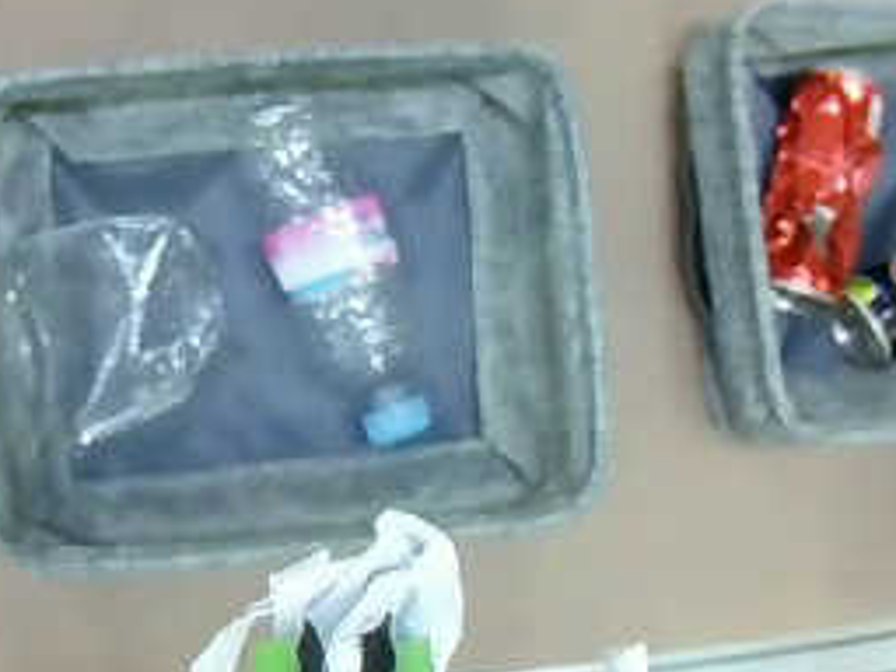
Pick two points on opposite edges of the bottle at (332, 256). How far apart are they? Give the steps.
Actual size: about 16.7 cm
Opposite edges: (282, 106), (394, 441)
Size in pixels = sqrt((394 - 282)^2 + (441 - 106)^2) = 353 px
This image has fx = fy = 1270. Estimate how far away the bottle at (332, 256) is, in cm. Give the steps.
Depth = focal length * actual size / size in pixels = 1270 * 16.7 / 353 = 60.1 cm
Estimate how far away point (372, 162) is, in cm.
62.4
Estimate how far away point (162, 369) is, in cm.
57.9
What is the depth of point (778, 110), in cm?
63.5
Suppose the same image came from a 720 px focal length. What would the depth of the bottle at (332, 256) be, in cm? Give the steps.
Depth = focal length * actual size / size in pixels = 720 * 16.7 / 353 = 34.1 cm
